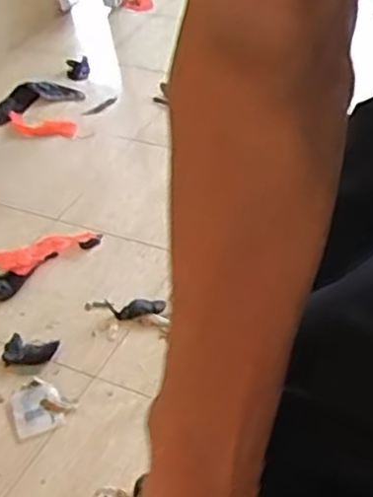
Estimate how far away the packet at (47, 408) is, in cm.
102.7
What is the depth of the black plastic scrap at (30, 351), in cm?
110.3
